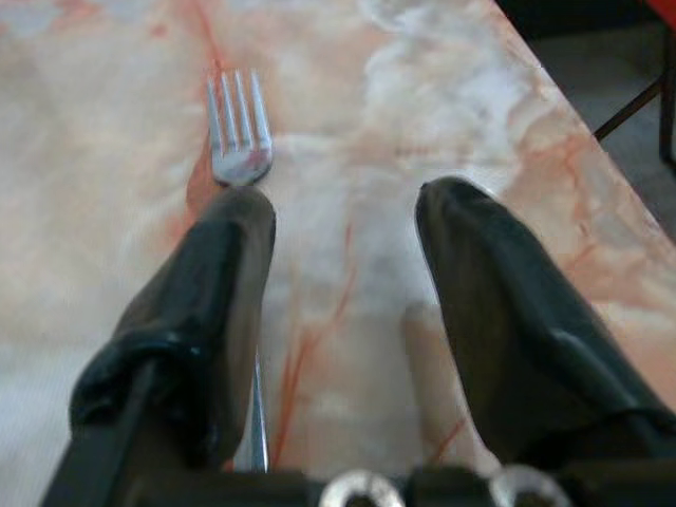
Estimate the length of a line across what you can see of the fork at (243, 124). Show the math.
Real size ≈ 2.6 cm
Edge pixels: (208, 127), (268, 123)
Size in the image = √((268 − 208)² + (127 − 123)²) = 60 px
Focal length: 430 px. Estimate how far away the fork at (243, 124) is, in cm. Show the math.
Depth = focal length × real size / size in the image = 430 × 2.6 / 60 = 18.6 cm
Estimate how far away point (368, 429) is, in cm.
10.6
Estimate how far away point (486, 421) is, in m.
0.076
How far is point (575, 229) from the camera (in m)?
0.138
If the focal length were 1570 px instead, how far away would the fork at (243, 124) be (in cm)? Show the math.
Depth = focal length × real size / size in the image = 1570 × 2.6 / 60 = 68.0 cm
